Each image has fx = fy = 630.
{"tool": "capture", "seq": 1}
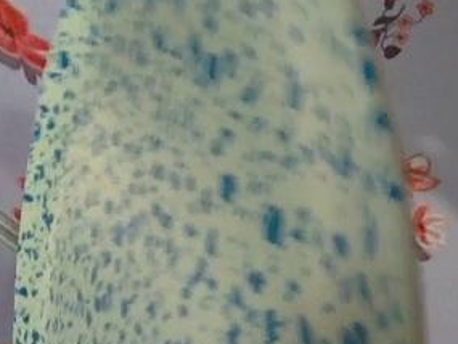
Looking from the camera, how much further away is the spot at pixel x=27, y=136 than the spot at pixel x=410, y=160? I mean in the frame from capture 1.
From the viewpoint, the spot at pixel x=27, y=136 is farther than the spot at pixel x=410, y=160 by approximately 20.2 cm.
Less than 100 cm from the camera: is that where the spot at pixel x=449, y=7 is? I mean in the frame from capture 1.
yes
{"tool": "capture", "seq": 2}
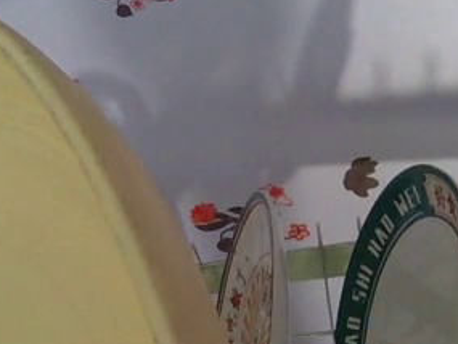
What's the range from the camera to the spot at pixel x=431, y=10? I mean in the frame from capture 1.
The photo places the spot at pixel x=431, y=10 at a depth of 48.4 cm.
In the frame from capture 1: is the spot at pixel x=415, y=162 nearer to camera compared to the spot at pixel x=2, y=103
yes
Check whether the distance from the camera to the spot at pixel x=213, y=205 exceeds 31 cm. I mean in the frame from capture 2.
yes
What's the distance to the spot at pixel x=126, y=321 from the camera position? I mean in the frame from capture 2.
Judging by eye, the spot at pixel x=126, y=321 is 10.9 cm from the camera.
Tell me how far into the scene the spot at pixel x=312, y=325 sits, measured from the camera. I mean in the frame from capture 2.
The estimated depth of the spot at pixel x=312, y=325 from the camera is 68.7 cm.
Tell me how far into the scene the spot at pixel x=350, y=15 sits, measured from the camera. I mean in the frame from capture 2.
From the lens, the spot at pixel x=350, y=15 is about 51.6 cm away.
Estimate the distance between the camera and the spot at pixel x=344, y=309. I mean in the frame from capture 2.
The spot at pixel x=344, y=309 has a depth from the camera of 40.7 cm.
